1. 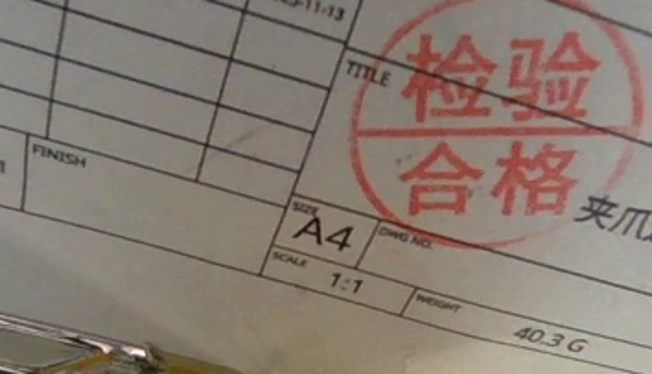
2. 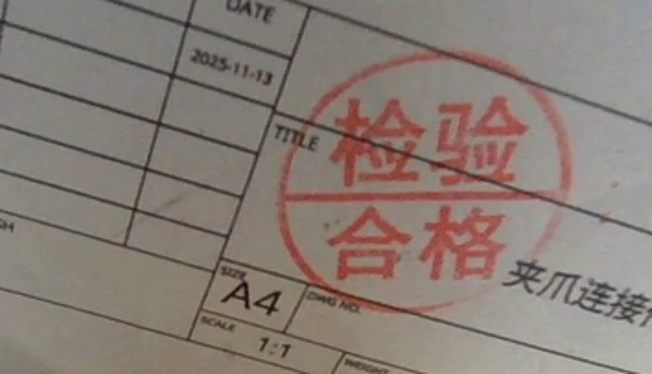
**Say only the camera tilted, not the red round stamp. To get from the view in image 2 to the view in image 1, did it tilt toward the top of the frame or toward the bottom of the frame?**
toward the bottom of the frame

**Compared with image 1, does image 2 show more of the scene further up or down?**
up

